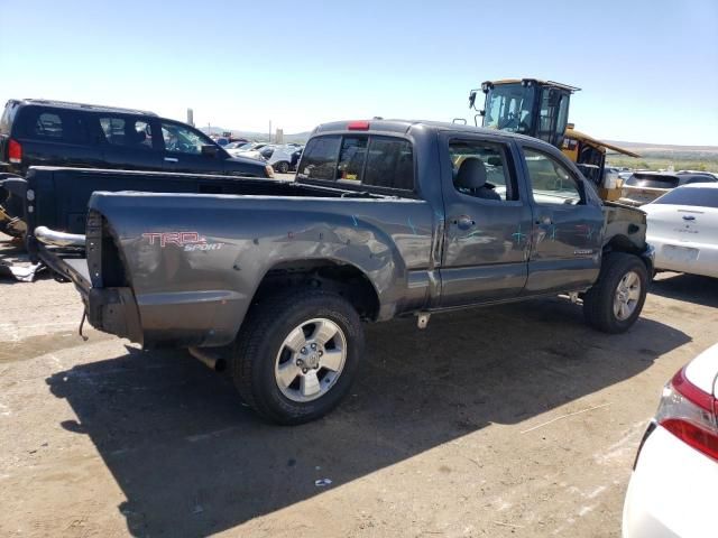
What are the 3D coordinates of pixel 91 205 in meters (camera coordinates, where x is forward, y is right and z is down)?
(2.95, -1.34, -0.32)

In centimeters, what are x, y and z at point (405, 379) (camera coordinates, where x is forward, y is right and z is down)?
(455, 36, 86)

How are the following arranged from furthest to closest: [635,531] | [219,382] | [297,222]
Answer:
[219,382]
[297,222]
[635,531]

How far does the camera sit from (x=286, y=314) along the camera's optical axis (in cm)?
349

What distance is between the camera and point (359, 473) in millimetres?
3242

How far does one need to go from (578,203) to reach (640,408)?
79.0 inches

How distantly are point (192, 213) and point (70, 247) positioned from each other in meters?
1.02

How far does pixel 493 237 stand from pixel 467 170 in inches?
22.1

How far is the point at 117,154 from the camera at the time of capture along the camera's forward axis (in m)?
9.27

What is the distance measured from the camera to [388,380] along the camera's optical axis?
451 cm

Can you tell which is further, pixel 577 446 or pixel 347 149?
pixel 347 149

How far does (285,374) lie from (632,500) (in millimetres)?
2058

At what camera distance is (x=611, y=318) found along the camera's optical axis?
19.6 feet

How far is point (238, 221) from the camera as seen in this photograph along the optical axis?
3242 mm

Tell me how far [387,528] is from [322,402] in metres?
1.12

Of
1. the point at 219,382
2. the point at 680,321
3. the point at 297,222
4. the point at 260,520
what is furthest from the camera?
the point at 680,321

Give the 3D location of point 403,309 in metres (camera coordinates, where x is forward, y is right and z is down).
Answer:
(4.18, 0.31, 0.29)

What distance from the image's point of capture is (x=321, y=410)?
3.77 meters

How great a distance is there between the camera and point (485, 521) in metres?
2.90

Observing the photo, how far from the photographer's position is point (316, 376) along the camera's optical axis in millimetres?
3777

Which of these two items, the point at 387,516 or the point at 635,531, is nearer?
the point at 635,531

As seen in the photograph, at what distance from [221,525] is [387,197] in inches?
97.9

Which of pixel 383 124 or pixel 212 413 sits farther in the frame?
pixel 383 124
